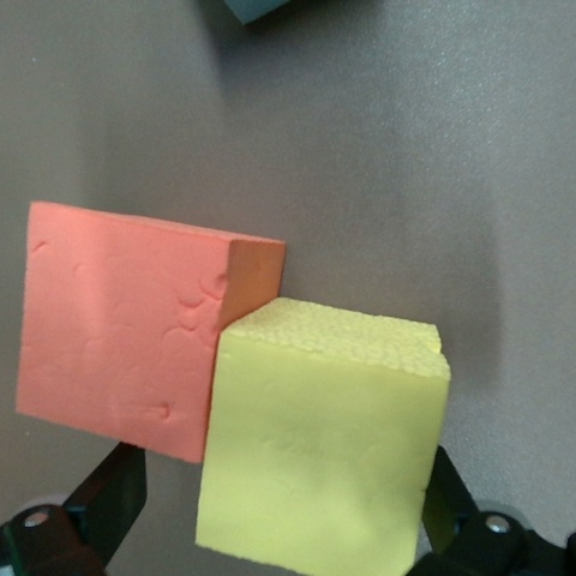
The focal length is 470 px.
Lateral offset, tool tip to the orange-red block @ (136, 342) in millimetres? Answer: Probably 37 millimetres to the left.
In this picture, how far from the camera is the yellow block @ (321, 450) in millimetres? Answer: The depth is 118 millimetres.
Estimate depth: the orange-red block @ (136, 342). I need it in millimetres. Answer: It's about 124 millimetres away.
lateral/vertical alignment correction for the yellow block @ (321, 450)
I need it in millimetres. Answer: You'd go 13 millimetres to the right and 26 millimetres up.
